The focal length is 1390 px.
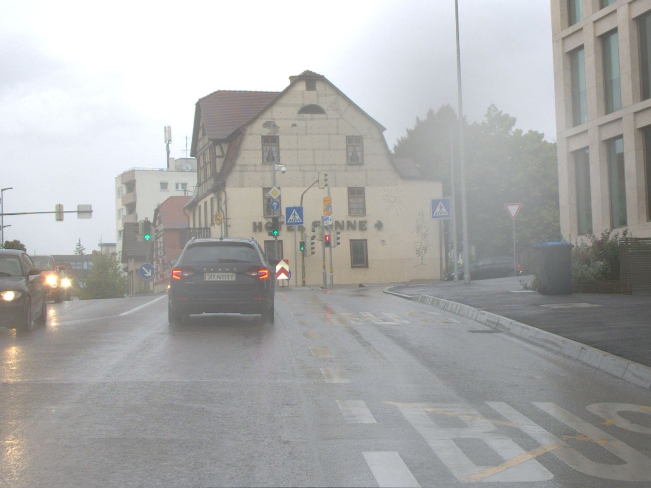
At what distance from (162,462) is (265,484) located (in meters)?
1.01

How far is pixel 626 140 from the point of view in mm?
49864

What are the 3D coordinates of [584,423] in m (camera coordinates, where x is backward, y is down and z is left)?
(-11.08, 1.42, -2.05)

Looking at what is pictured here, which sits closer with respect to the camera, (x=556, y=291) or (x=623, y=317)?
(x=623, y=317)

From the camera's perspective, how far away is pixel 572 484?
8451 millimetres

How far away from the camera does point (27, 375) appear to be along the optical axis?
14502mm

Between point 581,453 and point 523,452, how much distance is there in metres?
0.48

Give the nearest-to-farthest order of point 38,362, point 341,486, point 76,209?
1. point 341,486
2. point 38,362
3. point 76,209

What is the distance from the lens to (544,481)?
28.0ft

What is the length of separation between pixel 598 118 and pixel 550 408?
1560 inches

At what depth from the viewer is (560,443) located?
10060 mm

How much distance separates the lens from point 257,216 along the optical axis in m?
79.8

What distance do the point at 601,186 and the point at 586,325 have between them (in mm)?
31455

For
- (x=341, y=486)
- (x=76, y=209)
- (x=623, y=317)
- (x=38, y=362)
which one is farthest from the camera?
(x=76, y=209)

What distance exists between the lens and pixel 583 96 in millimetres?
52654

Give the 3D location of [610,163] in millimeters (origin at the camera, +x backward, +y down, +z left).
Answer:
(-49910, -2860, -10188)

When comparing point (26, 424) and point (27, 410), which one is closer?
point (26, 424)

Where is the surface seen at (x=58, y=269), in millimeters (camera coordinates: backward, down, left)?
(-41598, 745, 7995)

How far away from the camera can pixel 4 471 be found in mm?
8660

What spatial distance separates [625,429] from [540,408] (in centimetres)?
135

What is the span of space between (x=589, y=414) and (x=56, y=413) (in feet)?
14.6

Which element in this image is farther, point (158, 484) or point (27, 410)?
point (27, 410)

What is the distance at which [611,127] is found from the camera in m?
49.8
